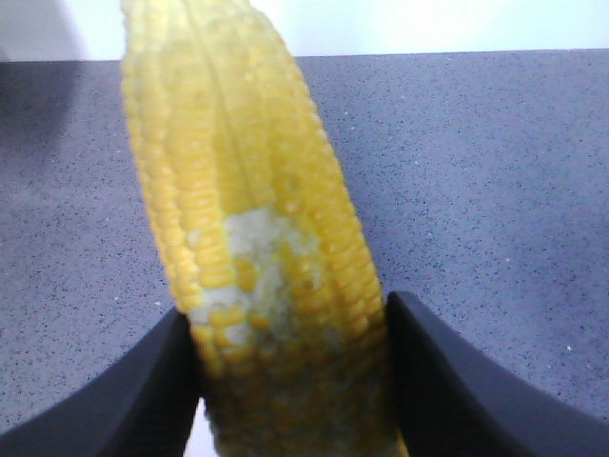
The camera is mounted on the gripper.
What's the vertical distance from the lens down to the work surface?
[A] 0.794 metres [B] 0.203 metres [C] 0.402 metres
C
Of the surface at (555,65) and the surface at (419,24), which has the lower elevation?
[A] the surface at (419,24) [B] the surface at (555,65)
B
